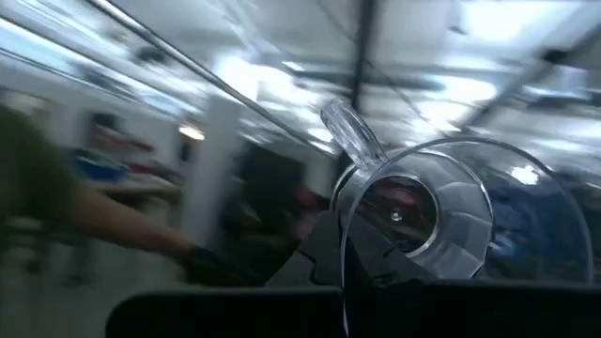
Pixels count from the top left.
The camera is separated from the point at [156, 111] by 3.31 meters.
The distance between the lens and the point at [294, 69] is 3.48 meters.
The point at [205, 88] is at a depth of 3.50 meters.
